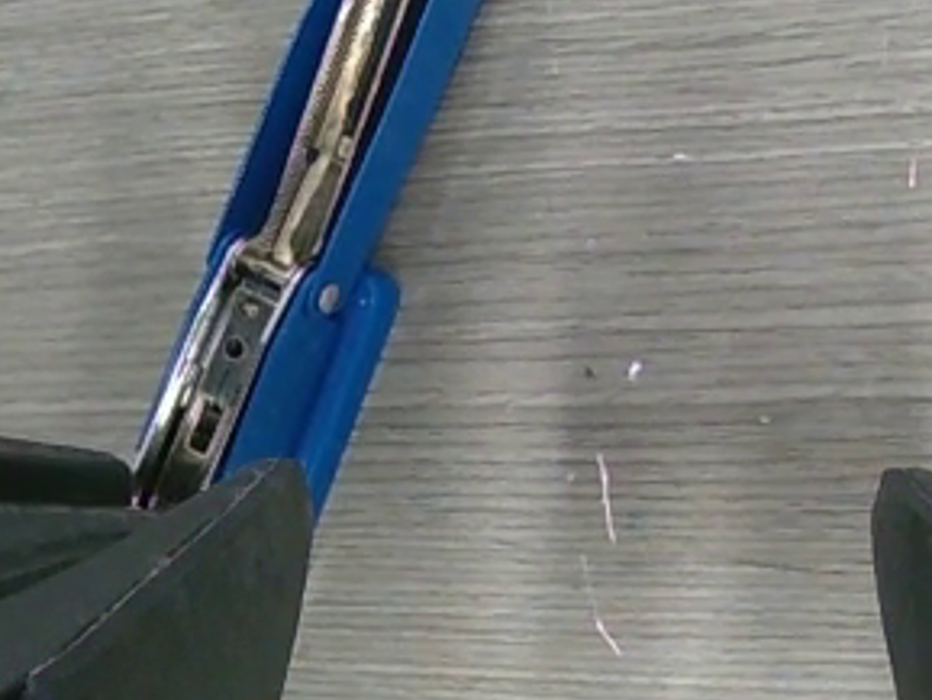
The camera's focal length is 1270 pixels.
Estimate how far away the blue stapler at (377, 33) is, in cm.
23.3
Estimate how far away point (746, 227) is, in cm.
23.9
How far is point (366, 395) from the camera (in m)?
0.256
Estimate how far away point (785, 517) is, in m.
0.235
